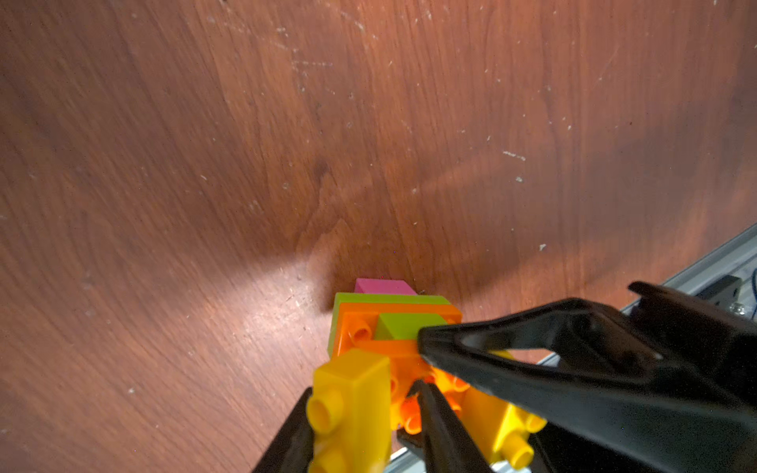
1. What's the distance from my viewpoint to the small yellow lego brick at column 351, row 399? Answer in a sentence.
Measured from the camera, the small yellow lego brick at column 351, row 399 is 6.7 cm away.
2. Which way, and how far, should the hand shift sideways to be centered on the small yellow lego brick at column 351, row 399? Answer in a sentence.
The arm's lateral step to align the jaws with the small yellow lego brick at column 351, row 399 is 0.6 cm to the left.
